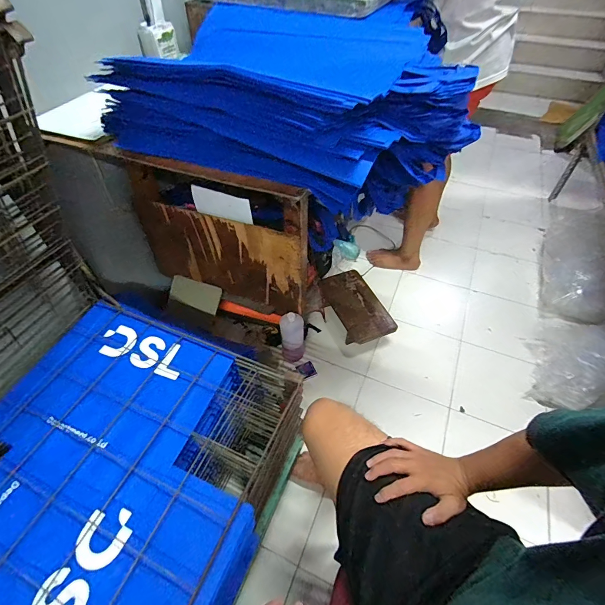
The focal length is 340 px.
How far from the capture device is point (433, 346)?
133.5cm

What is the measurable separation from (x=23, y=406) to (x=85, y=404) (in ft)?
0.438

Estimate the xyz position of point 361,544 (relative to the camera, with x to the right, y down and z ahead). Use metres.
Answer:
(0.087, 0.359, 0.503)

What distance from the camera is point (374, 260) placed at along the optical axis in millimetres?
1613

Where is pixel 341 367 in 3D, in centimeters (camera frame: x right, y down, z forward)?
(14.3, 23.8, 124.5)

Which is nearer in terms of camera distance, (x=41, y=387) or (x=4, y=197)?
(x=4, y=197)

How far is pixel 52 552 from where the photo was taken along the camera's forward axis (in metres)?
0.591

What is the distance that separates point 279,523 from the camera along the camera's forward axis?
3.093ft

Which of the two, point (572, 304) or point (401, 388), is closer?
point (401, 388)

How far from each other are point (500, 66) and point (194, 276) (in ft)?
3.990

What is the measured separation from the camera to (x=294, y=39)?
0.775 meters

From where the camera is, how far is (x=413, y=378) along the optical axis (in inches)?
48.46

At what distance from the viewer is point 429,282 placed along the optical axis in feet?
5.129

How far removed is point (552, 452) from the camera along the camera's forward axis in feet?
1.208

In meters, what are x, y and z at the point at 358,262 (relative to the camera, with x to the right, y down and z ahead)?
(0.264, -0.188, 1.605)

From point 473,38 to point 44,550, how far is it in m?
1.567

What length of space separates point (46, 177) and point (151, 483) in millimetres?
864

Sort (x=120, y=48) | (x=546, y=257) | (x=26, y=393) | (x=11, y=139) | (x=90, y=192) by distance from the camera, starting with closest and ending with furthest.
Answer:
(x=11, y=139) → (x=26, y=393) → (x=90, y=192) → (x=120, y=48) → (x=546, y=257)

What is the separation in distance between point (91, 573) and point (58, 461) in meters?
0.223

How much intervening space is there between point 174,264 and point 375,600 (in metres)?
1.133

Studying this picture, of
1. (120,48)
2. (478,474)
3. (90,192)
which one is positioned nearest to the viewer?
(478,474)

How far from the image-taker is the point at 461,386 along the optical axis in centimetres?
122.5

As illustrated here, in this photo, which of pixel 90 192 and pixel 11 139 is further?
pixel 90 192
